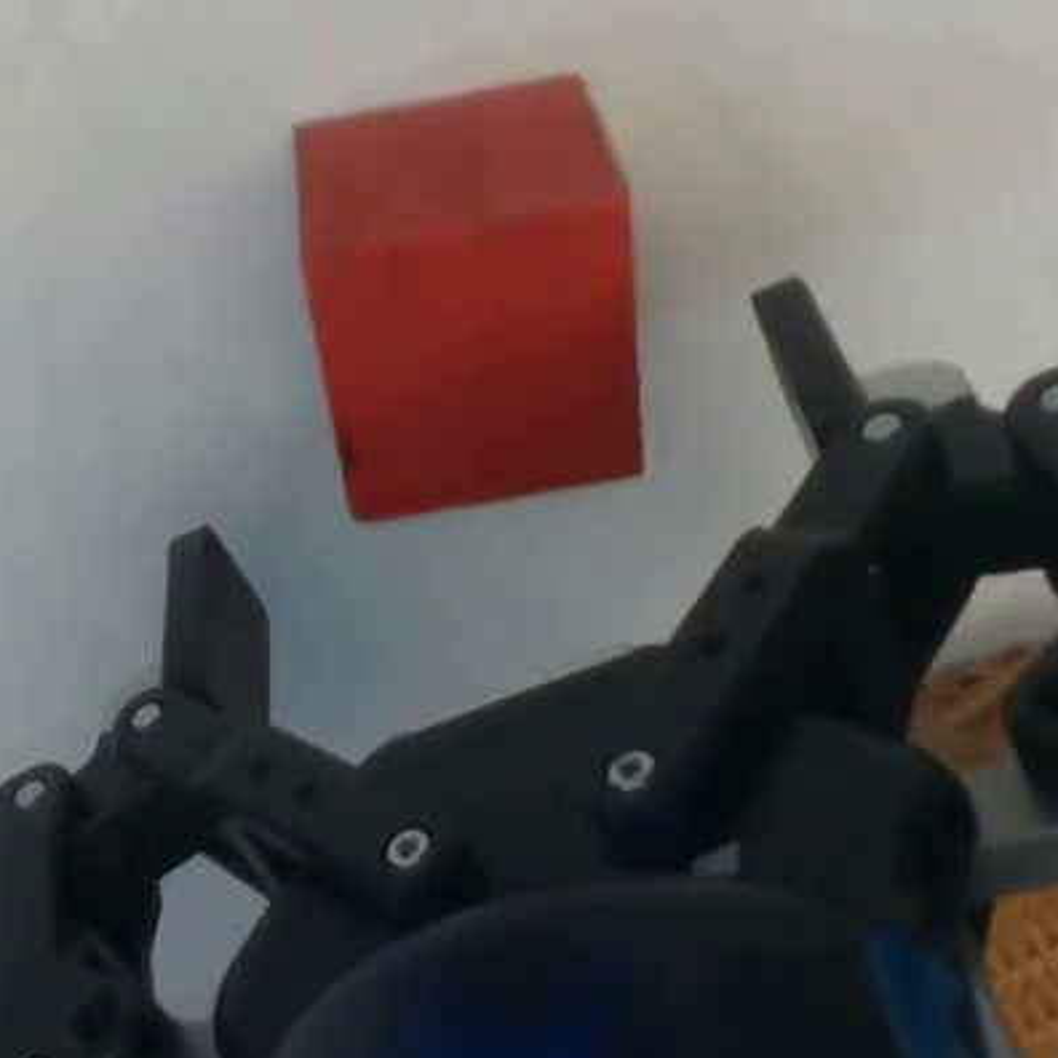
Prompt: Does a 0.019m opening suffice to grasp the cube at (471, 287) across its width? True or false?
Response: false

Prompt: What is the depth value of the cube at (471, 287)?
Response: 239mm

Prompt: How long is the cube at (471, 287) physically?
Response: 67mm

